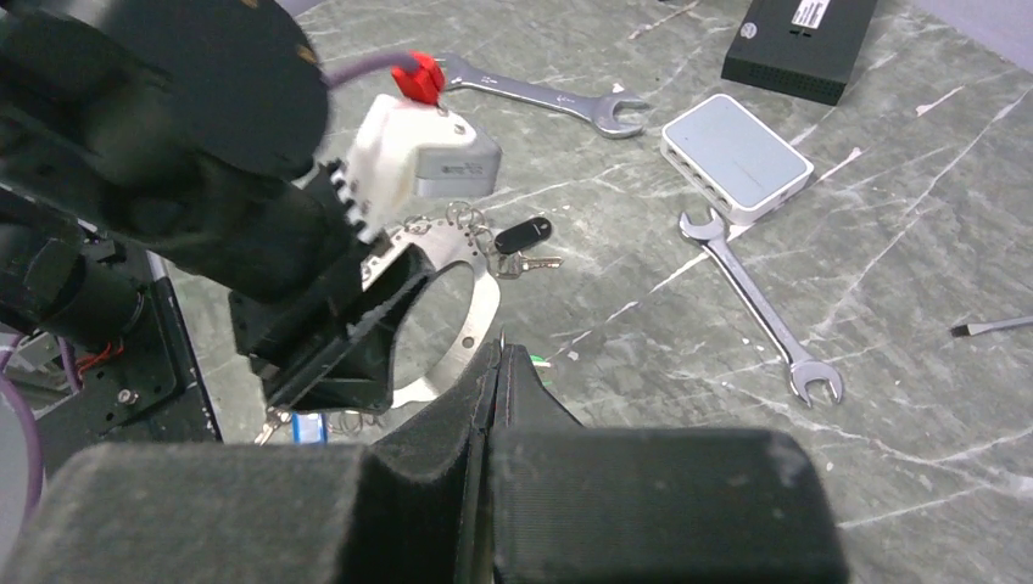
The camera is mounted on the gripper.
### What's the grasp width for the small white box @ column 722, row 149 in mm?
72 millimeters wide.

### Need the small white box @ column 722, row 149's length. In mm, please.
106 millimeters, roughly.

### Tell me the distance from the viewpoint to the black-tagged key @ column 532, row 231. In mm, please.
I'd say 430 millimeters.

